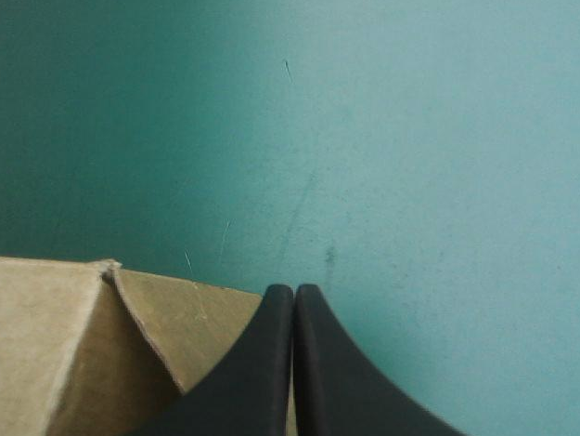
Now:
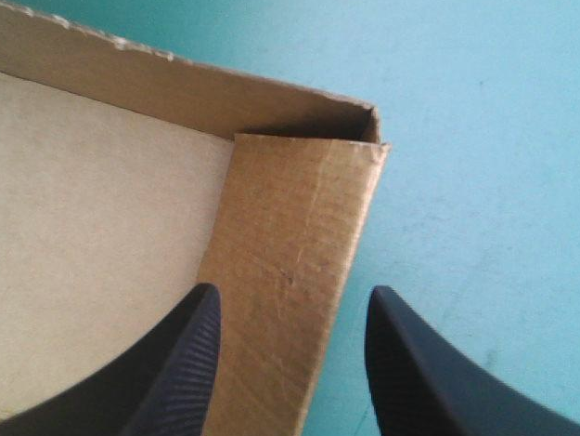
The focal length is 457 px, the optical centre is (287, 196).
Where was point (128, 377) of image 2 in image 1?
on the gripper
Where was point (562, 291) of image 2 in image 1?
[376, 191]
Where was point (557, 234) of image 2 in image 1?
[362, 150]
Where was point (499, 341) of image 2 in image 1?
[335, 240]
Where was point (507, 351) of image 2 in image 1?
[342, 247]
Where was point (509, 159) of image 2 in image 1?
[316, 105]
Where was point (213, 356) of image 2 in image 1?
on the gripper
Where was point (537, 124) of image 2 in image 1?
[331, 76]
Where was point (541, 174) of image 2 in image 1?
[341, 110]
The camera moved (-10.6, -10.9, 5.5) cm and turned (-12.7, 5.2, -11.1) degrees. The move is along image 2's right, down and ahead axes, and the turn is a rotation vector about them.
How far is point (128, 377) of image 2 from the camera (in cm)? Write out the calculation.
In image 1: it moves with the camera, so can't triangulate
Depth by eye ≈ 7.5 cm
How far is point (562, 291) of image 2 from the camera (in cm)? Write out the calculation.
In image 1: (376, 191)
Lens distortion: small
Without the rotation = (376, 191) rotated by (12.7, -5.2, 11.1) degrees = (344, 103)
Parallax in x = 344 - 562 = -218 px
Pixels from centre = 344 - 287 = 57 px
Depth = (focal length × move right - pixels from centre × move ahead) / parallax = (457 × (-10.6) - 57 × 5.5) / (-218) = (-4844.2 - 313.5) / (-218) = -5157.7 / (-218) = 23.7 cm
